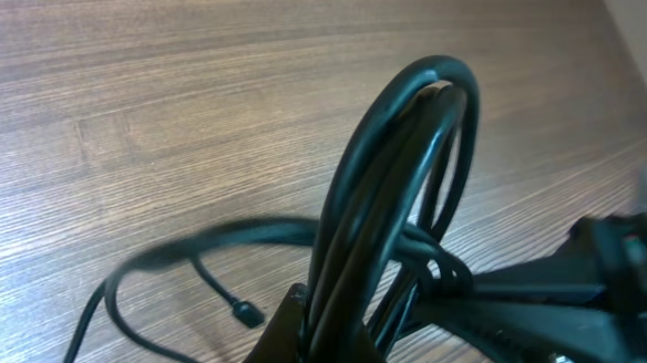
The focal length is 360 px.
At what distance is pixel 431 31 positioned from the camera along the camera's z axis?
0.502 meters

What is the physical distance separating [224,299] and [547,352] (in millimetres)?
247

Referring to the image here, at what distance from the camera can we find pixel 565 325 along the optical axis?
14.8 centimetres

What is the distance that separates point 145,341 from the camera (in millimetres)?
286

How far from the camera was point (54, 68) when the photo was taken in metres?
0.304

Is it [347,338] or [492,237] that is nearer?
[347,338]

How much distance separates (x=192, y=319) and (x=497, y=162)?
42.3 cm

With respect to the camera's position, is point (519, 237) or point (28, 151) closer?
point (28, 151)

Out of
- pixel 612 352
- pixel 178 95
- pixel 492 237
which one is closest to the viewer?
pixel 612 352

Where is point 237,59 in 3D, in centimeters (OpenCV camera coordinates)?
(-9.0, -12.9, 37.4)

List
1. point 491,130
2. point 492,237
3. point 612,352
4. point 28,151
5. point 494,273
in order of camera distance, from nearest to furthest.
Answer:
point 612,352 < point 494,273 < point 28,151 < point 492,237 < point 491,130

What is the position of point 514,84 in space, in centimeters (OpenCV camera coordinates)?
(29.3, -14.9, 54.8)

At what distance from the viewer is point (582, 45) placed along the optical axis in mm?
654

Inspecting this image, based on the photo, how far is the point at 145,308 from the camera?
29.1cm

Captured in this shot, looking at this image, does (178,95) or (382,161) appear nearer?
(382,161)

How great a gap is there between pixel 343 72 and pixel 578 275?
32.8cm

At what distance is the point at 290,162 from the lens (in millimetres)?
371

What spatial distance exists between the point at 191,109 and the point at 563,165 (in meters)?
0.538

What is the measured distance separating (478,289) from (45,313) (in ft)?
0.983

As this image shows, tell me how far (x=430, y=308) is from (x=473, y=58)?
45.8 centimetres

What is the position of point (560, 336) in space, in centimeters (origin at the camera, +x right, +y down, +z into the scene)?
(9.6, 6.3, 14.6)

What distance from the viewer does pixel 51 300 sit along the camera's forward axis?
0.878ft

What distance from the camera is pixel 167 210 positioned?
314 mm
